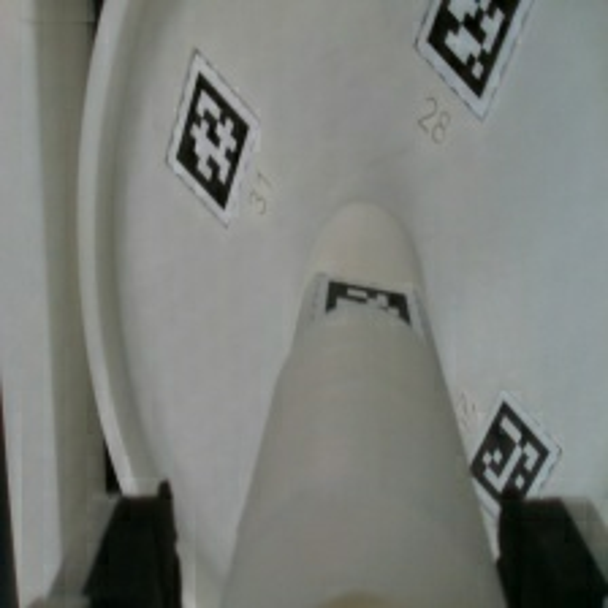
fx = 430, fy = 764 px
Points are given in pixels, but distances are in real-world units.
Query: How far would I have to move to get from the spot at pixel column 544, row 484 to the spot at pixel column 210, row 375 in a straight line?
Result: 12.9 centimeters
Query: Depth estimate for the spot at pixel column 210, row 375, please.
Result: 17.1 centimeters
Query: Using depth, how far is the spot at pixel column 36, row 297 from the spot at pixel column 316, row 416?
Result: 12.2 centimeters
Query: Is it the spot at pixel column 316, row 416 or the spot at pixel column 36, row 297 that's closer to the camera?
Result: the spot at pixel column 316, row 416
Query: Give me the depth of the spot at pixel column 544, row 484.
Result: 15.9 centimeters
